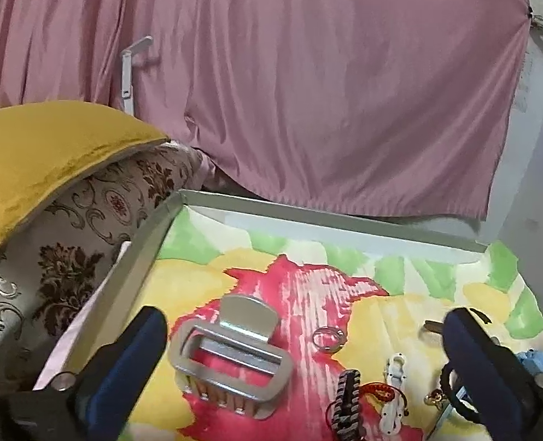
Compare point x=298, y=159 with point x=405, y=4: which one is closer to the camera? Point x=405, y=4.
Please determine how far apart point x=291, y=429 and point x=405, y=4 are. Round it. 128 centimetres.
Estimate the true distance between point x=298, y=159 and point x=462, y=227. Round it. 84 centimetres.
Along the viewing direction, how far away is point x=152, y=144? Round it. 77 centimetres.
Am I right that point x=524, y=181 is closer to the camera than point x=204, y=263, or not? No.
